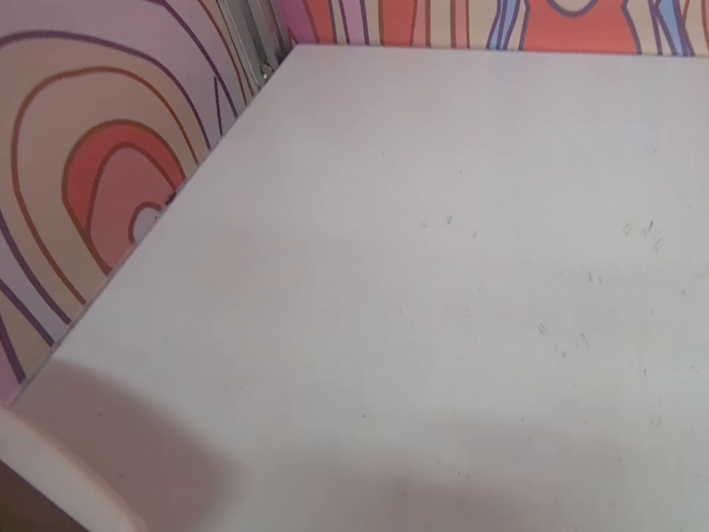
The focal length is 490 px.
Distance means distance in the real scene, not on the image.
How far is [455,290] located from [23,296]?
0.819 ft

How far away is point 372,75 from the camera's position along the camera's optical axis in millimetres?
389

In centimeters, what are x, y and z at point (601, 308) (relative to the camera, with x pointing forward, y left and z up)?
(20.7, -11.4, -1.8)

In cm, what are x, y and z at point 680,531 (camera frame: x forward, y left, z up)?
(14.1, -11.1, -8.5)

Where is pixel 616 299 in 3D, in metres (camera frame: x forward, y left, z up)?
(0.208, -0.122, -0.014)

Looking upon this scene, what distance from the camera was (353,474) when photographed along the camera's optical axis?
18.8 centimetres

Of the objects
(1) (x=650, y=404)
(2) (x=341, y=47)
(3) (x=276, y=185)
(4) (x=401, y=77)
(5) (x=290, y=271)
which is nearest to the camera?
(1) (x=650, y=404)

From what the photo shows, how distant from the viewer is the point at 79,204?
354 mm

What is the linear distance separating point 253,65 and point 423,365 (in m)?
0.36

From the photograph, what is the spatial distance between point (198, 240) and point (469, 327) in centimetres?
16.5

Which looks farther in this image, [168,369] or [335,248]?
[335,248]

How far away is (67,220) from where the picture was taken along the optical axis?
34.7cm

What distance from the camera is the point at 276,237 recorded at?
11.50 inches

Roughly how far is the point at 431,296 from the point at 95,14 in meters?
0.28

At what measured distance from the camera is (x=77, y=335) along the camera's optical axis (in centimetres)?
27.3

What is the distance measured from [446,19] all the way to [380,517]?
37.8cm

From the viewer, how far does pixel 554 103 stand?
32.2 cm

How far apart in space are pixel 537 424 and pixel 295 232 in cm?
16.9

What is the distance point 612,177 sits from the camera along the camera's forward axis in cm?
26.3

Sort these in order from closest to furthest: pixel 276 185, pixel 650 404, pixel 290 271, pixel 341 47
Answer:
pixel 650 404 < pixel 290 271 < pixel 276 185 < pixel 341 47

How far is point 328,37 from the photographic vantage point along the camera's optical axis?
473 millimetres

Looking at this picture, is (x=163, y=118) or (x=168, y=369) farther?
(x=163, y=118)

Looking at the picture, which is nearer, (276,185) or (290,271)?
(290,271)
